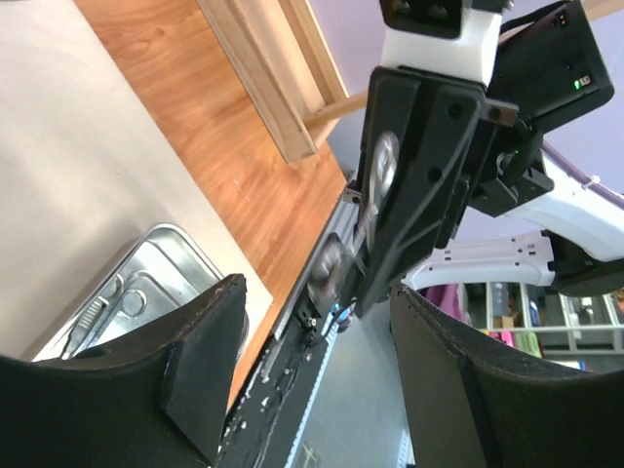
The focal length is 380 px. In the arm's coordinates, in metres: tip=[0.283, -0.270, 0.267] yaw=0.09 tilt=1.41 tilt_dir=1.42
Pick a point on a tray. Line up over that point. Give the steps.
Tray: pixel (166, 272)
Where the gripper would land: (41, 332)
Gap right in the image ≈ 0.095 m
Gap up in the image ≈ 0.076 m
Image right, in the arm's axes = (cos(yaw), sin(yaw)) = (cos(0.09), sin(0.09)) = (0.996, 0.090)
Image up, in the arm's axes = (-sin(yaw), cos(yaw)) = (-0.090, 0.996)
Move = gap right * image right + gap up * image up = 0.095 * (0.996, 0.090) + 0.076 * (-0.090, 0.996) = (0.088, 0.084) m
Target = tip + move = (0.283, -0.270) + (0.088, 0.084) = (0.371, -0.186) m
Distance to move = sqrt(0.088^2 + 0.084^2) = 0.122 m
Already lined up (within 0.02 m)? 0.122 >= 0.02, so no
